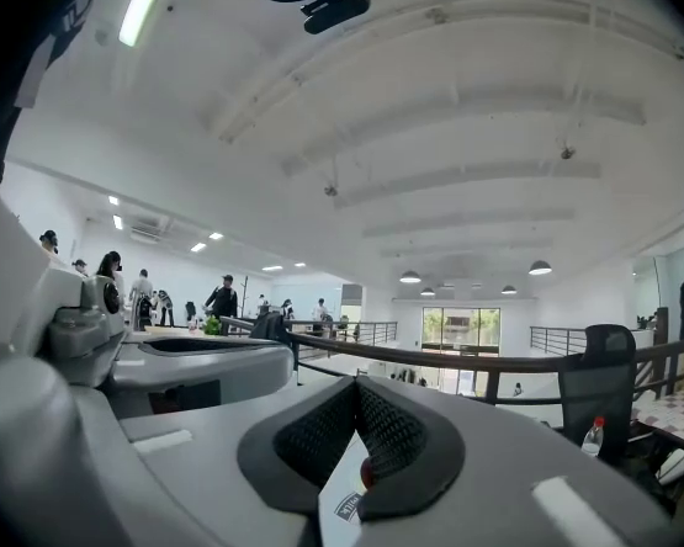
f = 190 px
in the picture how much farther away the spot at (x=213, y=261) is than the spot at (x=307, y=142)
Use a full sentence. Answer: The distance from the camera to the spot at (x=213, y=261) exceeds that to the spot at (x=307, y=142) by 3.52 m.
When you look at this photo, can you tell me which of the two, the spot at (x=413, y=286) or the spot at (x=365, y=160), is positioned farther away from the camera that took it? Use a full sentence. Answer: Of the spot at (x=413, y=286) and the spot at (x=365, y=160), the camera is farther from the spot at (x=413, y=286).
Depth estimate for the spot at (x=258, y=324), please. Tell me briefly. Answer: The scene depth at the spot at (x=258, y=324) is 1.48 m.
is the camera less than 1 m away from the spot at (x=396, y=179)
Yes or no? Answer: No
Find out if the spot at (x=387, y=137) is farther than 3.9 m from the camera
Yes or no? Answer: No
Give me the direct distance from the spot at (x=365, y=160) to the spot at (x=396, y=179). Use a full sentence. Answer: The real-world distance between the spot at (x=365, y=160) and the spot at (x=396, y=179) is approximately 0.70 m.
